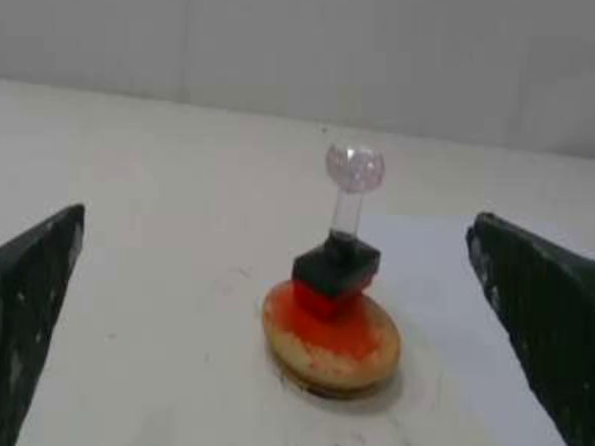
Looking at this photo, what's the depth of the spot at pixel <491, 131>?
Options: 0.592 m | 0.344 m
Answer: 0.592 m
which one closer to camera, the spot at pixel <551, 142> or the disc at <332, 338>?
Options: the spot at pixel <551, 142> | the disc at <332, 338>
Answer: the disc at <332, 338>
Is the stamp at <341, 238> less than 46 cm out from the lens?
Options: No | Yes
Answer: Yes
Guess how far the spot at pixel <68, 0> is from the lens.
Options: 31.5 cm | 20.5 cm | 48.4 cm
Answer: 48.4 cm
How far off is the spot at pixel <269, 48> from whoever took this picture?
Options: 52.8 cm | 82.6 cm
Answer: 52.8 cm
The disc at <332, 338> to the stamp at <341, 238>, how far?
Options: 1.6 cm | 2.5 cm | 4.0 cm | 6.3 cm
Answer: 4.0 cm
